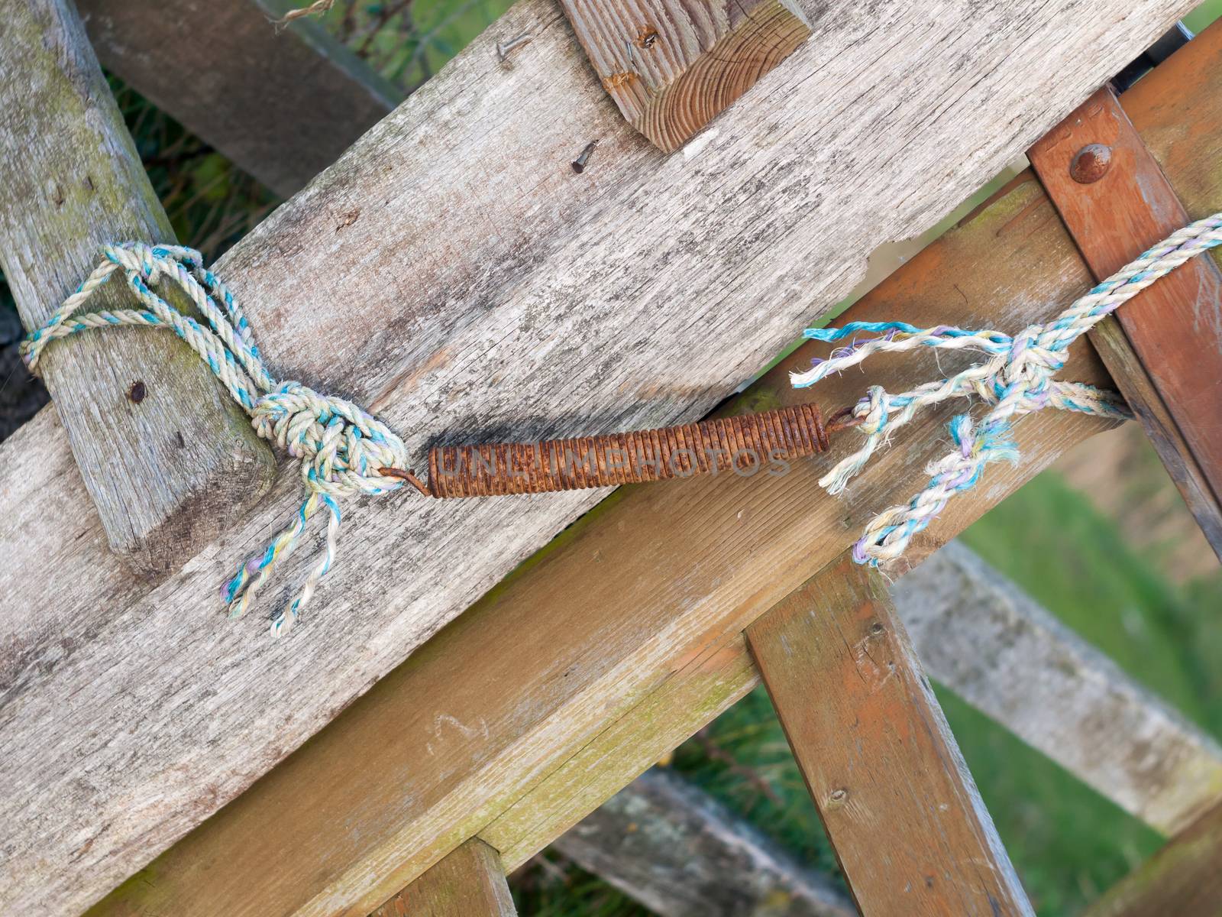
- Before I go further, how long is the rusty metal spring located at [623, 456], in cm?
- It's 18.4 cm long.
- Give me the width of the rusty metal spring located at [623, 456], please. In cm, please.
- The rusty metal spring located at [623, 456]: about 2.0 cm.
